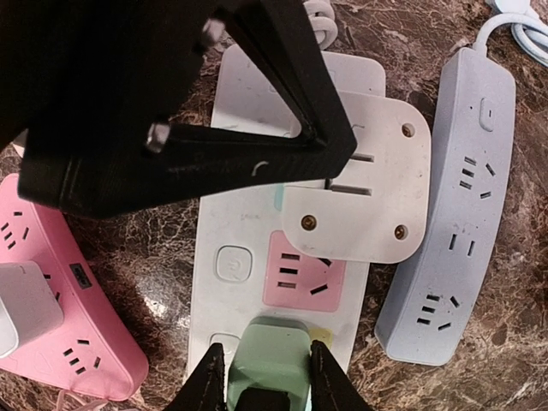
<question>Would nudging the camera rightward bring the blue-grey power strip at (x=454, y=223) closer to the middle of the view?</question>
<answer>Yes</answer>
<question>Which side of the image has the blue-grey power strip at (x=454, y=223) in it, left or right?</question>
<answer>Right</answer>
